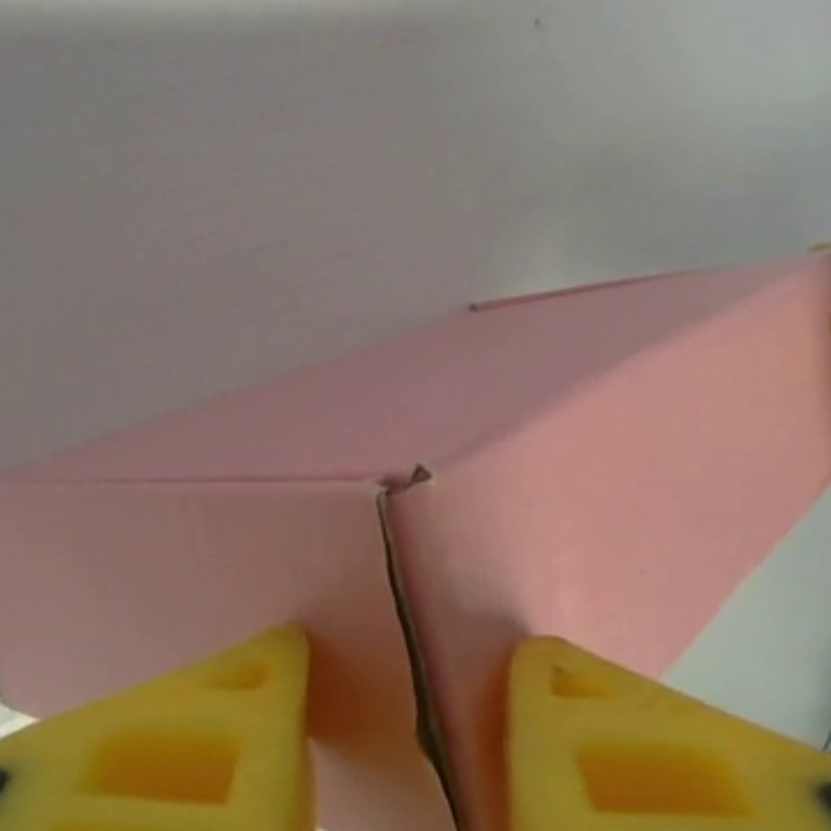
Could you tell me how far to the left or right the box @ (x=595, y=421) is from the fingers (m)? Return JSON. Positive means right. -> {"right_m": 0.020}
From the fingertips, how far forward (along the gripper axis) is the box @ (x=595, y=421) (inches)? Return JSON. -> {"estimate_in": 0.9}
